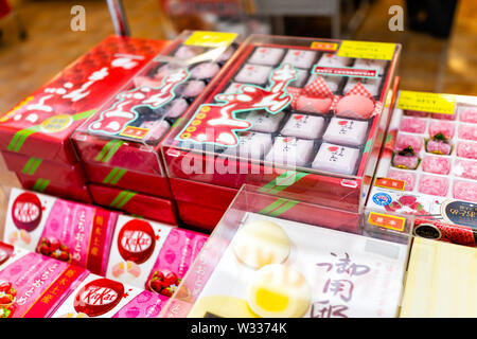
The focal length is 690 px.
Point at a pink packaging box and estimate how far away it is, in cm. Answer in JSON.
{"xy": [109, 301], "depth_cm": 71.5}
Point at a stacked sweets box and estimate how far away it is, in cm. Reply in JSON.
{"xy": [295, 266], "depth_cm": 66.4}
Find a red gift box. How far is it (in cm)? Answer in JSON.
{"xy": [274, 100], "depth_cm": 77.7}
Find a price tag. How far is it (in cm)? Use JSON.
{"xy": [367, 50], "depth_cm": 82.5}
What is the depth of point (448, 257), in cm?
65.2
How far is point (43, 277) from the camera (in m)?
0.752
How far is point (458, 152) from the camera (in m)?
0.756
